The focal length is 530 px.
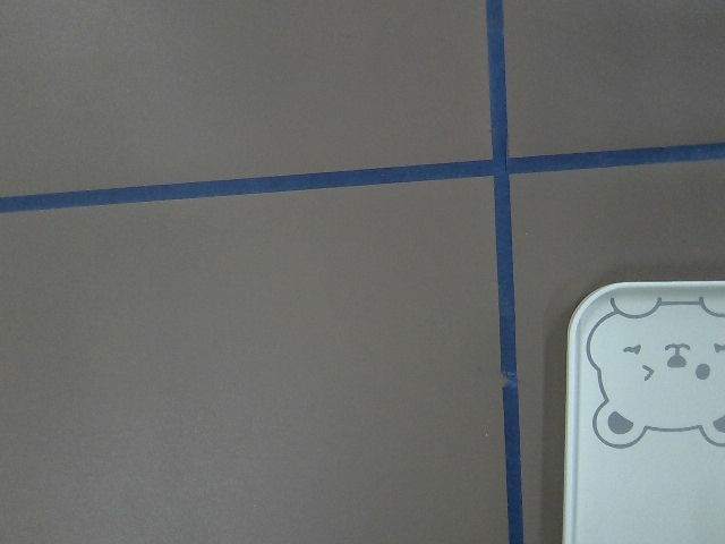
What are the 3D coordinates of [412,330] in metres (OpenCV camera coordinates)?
(0.032, 0.036, 0.344)

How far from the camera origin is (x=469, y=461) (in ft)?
1.152

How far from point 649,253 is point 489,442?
0.158 meters

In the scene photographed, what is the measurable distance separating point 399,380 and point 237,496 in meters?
0.139

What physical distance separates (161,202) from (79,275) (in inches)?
2.96

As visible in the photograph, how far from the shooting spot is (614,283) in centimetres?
33.2

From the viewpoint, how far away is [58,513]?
1.213 feet

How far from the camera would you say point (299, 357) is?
1.146 ft

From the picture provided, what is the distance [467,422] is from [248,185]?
211 millimetres

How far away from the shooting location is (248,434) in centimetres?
35.7

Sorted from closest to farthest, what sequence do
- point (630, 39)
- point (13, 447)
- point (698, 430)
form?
point (630, 39), point (698, 430), point (13, 447)

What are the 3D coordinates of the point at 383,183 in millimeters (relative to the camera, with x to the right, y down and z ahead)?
(13, -58, 334)

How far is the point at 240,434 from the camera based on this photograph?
35.7cm

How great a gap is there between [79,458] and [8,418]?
0.186 ft

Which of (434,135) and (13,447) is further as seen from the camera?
(13,447)

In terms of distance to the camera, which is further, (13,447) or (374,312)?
(13,447)

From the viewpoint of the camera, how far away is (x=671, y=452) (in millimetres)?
341

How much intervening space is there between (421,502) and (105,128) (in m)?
0.322

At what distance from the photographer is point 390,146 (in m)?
0.331

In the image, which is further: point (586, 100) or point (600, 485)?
point (600, 485)

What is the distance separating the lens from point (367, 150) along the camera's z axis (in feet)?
1.089

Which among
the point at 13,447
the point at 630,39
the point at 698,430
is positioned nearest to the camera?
the point at 630,39

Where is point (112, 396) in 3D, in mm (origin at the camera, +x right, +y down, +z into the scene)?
(-170, 82, 358)
